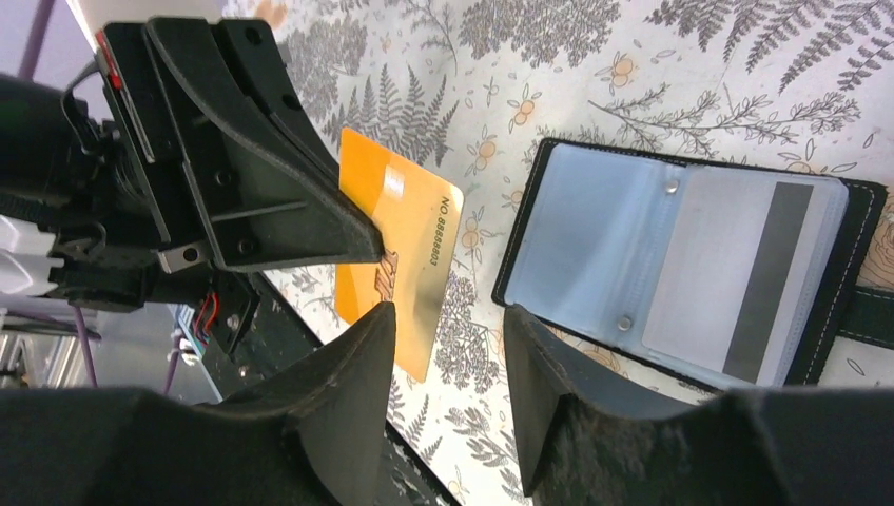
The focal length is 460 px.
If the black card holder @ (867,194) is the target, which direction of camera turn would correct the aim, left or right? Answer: right
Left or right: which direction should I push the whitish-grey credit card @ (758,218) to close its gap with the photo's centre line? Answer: left
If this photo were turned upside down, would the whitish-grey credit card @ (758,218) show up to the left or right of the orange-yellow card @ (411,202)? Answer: left
